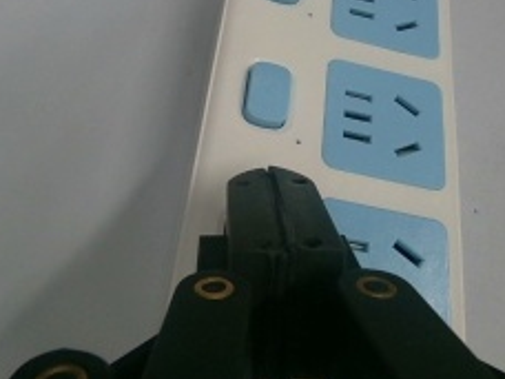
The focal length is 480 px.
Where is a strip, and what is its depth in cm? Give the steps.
Position in the image: (229, 47)
Endpoints: (209, 87), (454, 126)
Apparent span = √((454 − 209)² + (126 − 87)²) = 248 px
Actual span ≈ 6.9 cm
Distance from the camera = focal length × actual span / apparent span = 480 × 6.9 / 248 = 13.4 cm
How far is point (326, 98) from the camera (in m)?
0.13
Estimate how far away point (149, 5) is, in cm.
16.6
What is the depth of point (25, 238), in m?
0.13
